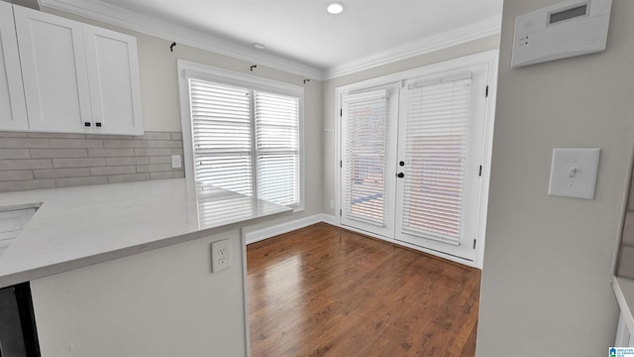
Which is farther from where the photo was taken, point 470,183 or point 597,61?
point 470,183

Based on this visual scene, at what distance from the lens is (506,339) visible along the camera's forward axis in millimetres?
773

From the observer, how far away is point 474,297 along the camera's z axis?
212 centimetres

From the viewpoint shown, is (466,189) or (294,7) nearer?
(294,7)

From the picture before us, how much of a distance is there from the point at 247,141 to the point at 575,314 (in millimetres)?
3034

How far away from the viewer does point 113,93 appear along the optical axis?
6.23 ft

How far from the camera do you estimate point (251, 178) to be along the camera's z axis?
3.21m

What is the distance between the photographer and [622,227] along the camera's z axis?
586mm

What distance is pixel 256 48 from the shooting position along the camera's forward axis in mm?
2971

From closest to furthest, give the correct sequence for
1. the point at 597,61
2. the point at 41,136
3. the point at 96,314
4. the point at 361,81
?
the point at 597,61, the point at 96,314, the point at 41,136, the point at 361,81

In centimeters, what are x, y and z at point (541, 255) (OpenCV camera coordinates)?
(63, 22, 70)

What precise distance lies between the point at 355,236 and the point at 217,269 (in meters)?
2.76

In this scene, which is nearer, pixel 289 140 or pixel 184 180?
pixel 184 180

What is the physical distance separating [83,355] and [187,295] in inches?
11.8

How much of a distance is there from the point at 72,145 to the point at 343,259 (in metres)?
2.70

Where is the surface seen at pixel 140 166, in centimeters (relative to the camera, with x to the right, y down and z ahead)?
(-166, -12, 233)

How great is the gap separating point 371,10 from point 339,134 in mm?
1792

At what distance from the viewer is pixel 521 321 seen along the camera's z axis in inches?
29.2

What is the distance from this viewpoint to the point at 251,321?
1.82 m

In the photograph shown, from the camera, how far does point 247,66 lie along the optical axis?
3049mm

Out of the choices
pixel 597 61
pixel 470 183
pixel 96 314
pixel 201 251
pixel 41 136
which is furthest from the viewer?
pixel 470 183

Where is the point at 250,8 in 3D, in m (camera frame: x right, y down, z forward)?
(-0.58, -1.46, 2.14)

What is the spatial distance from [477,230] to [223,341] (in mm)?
2572
